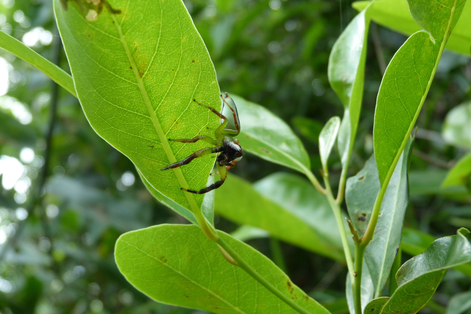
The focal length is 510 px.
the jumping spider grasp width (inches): 0.8
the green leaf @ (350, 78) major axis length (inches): 1.5
